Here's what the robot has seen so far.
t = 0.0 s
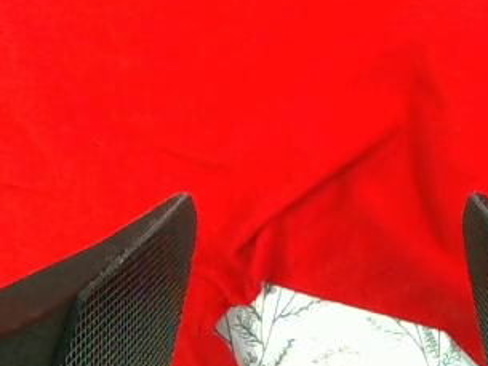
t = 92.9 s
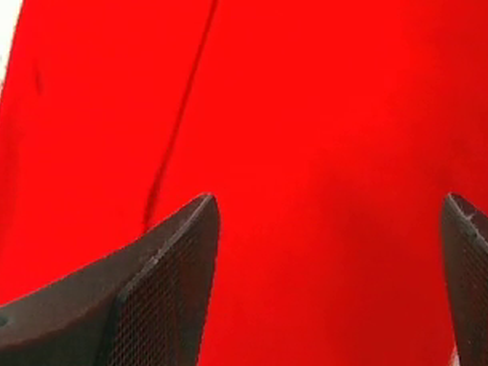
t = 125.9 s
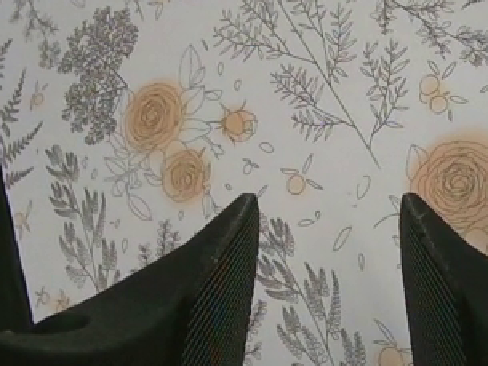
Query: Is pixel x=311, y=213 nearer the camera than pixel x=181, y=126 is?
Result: yes
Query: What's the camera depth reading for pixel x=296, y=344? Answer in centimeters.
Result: 28.1 cm
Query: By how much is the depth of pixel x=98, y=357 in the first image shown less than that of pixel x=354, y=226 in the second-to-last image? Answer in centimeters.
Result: 13.3 cm
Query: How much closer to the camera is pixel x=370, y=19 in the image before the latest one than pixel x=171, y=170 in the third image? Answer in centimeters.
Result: 11.6 cm
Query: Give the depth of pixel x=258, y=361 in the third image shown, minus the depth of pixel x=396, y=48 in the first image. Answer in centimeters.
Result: 4.0 cm
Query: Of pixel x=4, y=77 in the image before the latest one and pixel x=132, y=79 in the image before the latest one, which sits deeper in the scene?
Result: pixel x=4, y=77 in the image before the latest one
